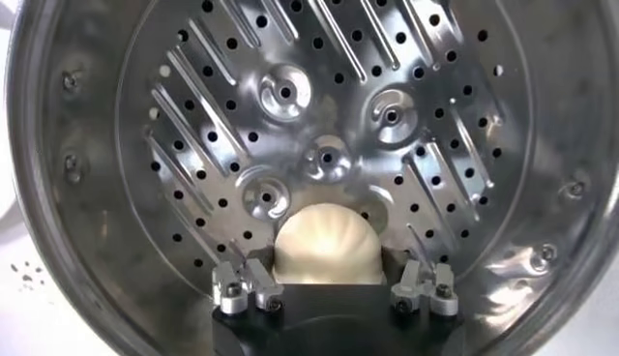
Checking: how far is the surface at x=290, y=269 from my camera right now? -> 23.2 cm.
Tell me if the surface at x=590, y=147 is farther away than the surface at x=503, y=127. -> Nope.
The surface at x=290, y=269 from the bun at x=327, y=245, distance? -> 3.3 cm.
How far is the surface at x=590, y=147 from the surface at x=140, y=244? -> 28.6 cm.
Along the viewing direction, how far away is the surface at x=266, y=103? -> 21.0 cm.
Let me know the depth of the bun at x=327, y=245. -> 22.7 cm.
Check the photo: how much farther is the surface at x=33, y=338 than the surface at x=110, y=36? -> 25.1 cm.
